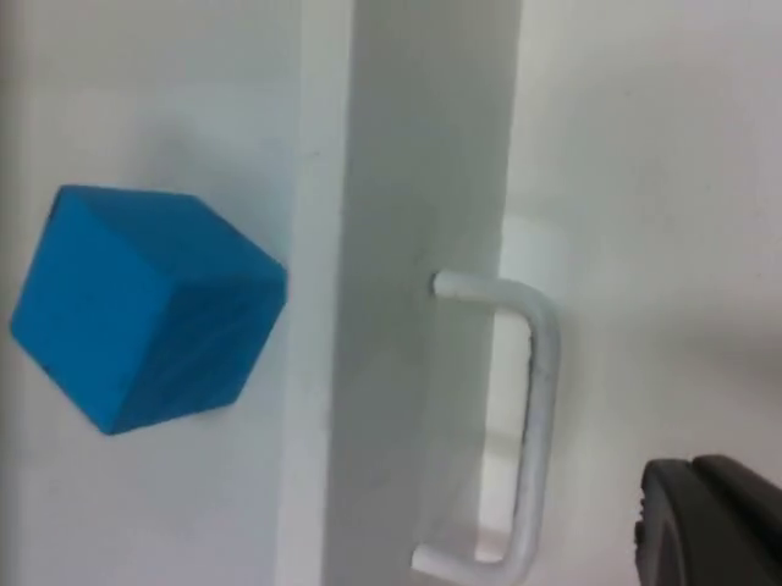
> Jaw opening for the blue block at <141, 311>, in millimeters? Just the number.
68
